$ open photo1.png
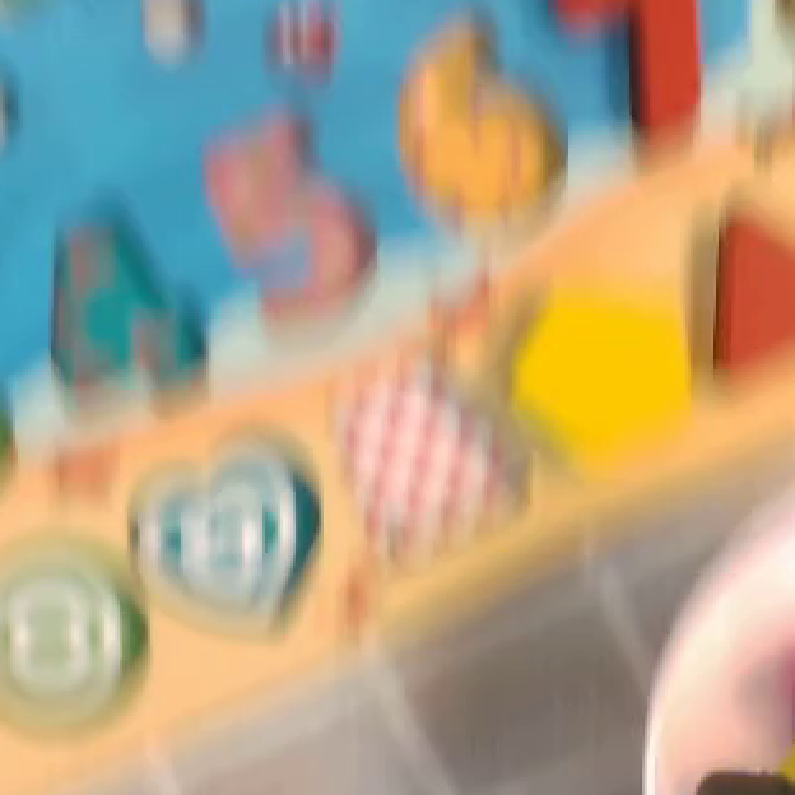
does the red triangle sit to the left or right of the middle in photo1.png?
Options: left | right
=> right
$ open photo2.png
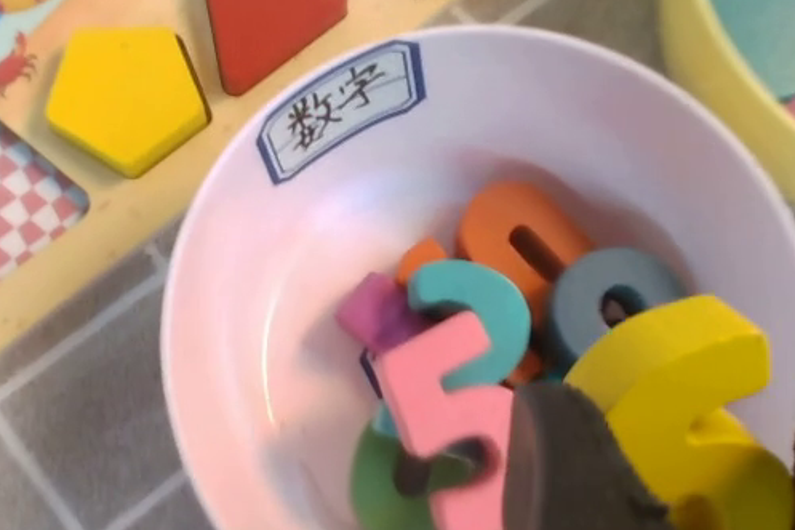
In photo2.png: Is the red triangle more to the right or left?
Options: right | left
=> left
